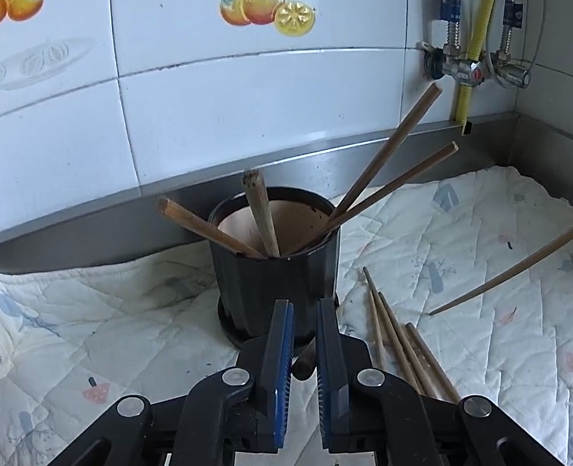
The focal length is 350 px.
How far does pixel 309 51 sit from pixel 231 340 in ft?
0.963

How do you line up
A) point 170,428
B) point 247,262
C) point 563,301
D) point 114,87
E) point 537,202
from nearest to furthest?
1. point 170,428
2. point 247,262
3. point 114,87
4. point 563,301
5. point 537,202

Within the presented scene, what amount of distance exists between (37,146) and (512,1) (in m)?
0.626

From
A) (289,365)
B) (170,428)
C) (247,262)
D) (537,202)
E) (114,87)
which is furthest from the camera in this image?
(537,202)

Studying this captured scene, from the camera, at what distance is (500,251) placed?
38.2cm

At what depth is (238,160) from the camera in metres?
0.354

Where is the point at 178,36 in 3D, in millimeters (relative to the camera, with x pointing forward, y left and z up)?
(263, 99, 173)

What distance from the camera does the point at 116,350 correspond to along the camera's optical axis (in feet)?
0.949

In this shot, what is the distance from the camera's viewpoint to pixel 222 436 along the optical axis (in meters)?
0.064

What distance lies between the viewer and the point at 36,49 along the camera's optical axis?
0.679 ft

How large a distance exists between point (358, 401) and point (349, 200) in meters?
0.173

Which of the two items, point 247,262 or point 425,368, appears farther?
point 425,368

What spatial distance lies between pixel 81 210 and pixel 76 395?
0.559 ft

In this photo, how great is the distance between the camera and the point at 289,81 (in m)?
0.336

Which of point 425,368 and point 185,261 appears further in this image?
point 185,261

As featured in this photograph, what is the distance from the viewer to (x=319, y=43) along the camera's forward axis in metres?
0.325

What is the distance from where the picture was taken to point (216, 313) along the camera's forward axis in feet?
1.083

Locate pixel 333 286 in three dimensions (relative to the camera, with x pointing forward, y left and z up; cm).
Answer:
(28.5, -3.9, -4.5)

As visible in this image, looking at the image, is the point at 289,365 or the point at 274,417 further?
the point at 289,365

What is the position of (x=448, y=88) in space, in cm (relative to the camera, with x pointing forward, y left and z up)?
(43.9, -23.7, 21.2)

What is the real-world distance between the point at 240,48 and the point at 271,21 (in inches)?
1.65

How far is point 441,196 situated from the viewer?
1.449ft

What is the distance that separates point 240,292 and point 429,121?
37.0cm
